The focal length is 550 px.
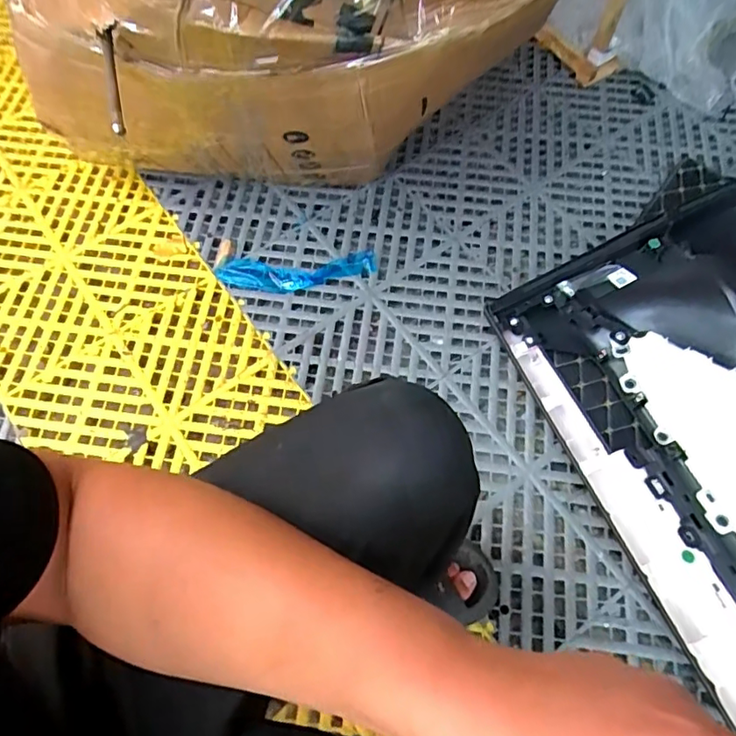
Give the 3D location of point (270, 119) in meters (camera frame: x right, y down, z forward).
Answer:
(-0.137, -0.349, 0.770)

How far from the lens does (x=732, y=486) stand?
0.761 meters

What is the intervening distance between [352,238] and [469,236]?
221mm

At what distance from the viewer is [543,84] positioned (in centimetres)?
124.8

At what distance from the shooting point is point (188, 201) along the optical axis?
1.068 meters

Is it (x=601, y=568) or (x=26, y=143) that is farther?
(x=26, y=143)

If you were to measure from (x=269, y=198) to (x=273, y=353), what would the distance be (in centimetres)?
35.2

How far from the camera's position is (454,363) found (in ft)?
3.024

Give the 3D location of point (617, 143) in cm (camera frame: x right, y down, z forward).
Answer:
(52.8, -47.6, 116.2)

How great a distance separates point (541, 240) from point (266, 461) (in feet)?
2.826

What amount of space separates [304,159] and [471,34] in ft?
1.100

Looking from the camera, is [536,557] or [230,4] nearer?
[230,4]

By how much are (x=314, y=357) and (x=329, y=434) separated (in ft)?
1.953

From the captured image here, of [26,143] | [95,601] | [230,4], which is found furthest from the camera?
[26,143]

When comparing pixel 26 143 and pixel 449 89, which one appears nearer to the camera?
pixel 449 89

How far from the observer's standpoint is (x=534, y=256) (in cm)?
102.8

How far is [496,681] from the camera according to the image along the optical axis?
0.207 m

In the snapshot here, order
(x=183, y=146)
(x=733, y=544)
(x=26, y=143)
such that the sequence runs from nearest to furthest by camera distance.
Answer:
(x=733, y=544), (x=183, y=146), (x=26, y=143)

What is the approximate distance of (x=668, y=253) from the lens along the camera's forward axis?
0.969 metres

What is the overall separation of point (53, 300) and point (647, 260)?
1.059 m

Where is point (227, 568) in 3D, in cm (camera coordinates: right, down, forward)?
(-6.6, 9.4, 25.7)

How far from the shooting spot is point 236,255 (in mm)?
1022

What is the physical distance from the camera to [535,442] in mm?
866
